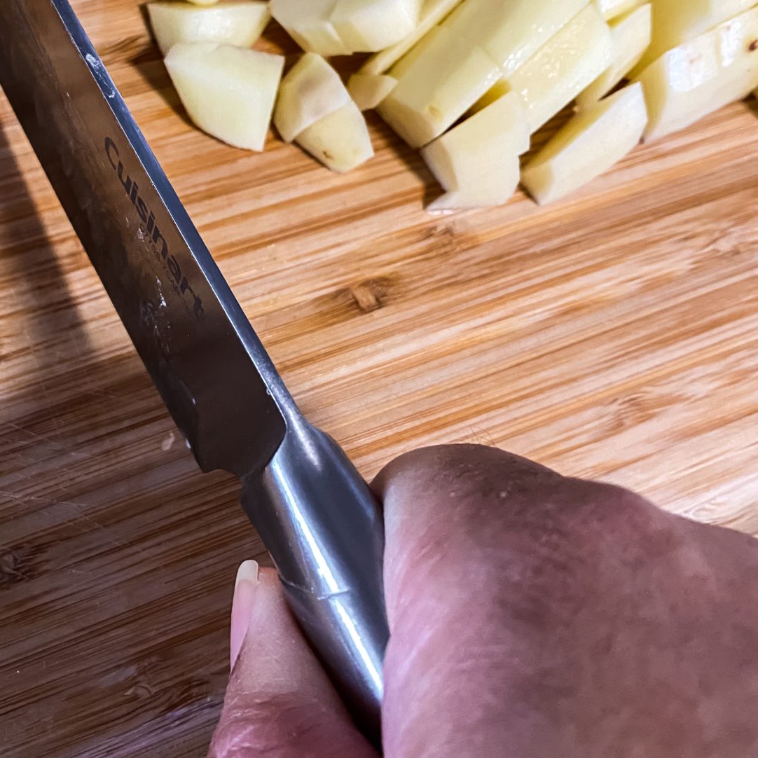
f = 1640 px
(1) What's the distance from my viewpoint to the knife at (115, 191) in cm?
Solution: Looks like 29.2 cm.
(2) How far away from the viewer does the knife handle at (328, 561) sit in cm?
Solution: Somewhere near 23.7 cm.
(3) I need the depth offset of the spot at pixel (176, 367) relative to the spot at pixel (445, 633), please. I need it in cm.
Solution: Around 7.2 cm deeper.
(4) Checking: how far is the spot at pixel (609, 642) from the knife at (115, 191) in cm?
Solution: They're about 12.4 cm apart.
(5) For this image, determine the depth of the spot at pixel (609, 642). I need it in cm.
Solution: I'd estimate 20.6 cm.
